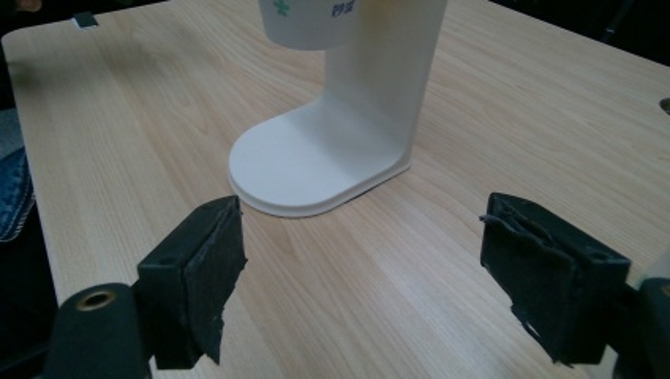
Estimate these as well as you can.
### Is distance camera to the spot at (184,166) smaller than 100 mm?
No

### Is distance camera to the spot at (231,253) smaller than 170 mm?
Yes

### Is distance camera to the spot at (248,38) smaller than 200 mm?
No

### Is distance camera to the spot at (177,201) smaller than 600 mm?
Yes

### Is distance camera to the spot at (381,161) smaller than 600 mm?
Yes

